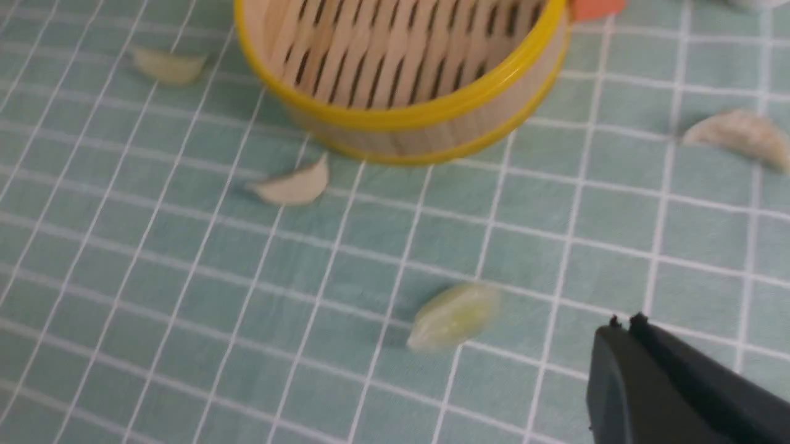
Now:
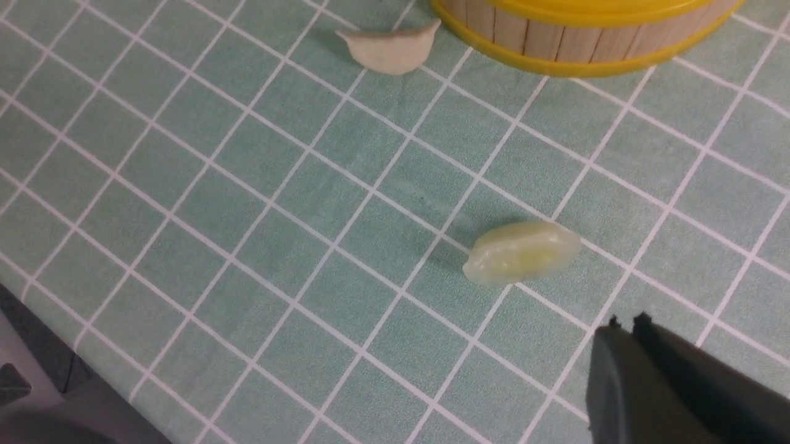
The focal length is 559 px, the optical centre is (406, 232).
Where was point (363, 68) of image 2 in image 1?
[280, 204]
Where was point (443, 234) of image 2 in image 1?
[389, 319]
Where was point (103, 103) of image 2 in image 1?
[69, 301]
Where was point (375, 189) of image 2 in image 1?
[320, 298]
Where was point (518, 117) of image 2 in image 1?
[420, 203]
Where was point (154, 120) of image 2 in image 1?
[117, 299]
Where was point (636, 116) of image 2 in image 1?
[514, 173]
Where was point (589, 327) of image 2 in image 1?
[539, 361]
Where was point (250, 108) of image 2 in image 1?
[196, 265]
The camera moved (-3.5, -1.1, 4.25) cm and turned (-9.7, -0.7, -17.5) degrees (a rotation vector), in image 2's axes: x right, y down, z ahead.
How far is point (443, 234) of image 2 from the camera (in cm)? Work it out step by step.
Match in image 1: (389, 319)
Lens distortion: small
Without the rotation = (389, 319) rotated by (9.7, 0.7, 17.5) degrees = (385, 217)
Parallax in x = 385 - 443 = -58 px
Pixels from centre = 385 - 406 = -21 px
Depth = (focal length × move right - pixels from centre × move ahead) / parallax = (559 × (-3.5) - (-21) × 4.25) / (-58) = (-1956.5 - (-89.25)) / (-58) = -1867.25 / (-58) = 32.2 cm
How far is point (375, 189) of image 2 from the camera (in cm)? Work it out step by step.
Match in image 1: (320, 298)
Lens distortion: small
Without the rotation = (320, 298) rotated by (9.7, 0.7, 17.5) degrees = (326, 177)
Parallax in x = 326 - 375 = -49 px
Pixels from centre = 326 - 406 = -80 px
Depth = (focal length × move right - pixels from centre × move ahead) / parallax = (559 × (-3.5) - (-80) × 4.25) / (-49) = (-1956.5 - (-340)) / (-49) = -1616.5 / (-49) = 33.0 cm
